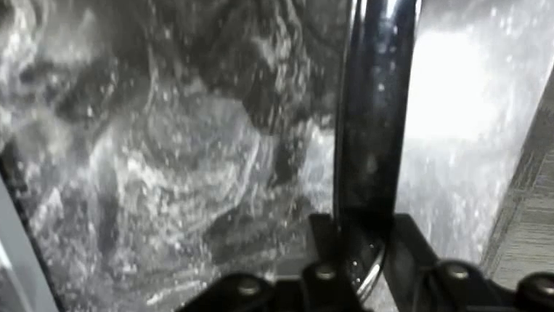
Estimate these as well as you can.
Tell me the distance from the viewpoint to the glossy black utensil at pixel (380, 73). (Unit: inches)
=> 5.8 inches
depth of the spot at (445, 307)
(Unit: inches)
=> 4.5 inches
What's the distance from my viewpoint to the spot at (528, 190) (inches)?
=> 59.7 inches
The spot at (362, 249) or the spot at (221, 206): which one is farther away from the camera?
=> the spot at (221, 206)
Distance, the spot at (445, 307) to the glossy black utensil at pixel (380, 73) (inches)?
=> 2.5 inches
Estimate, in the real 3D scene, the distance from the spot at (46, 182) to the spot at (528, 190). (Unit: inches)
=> 59.9 inches
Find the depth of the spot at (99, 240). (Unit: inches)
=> 9.5 inches
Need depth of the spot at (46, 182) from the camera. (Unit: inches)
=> 8.9 inches
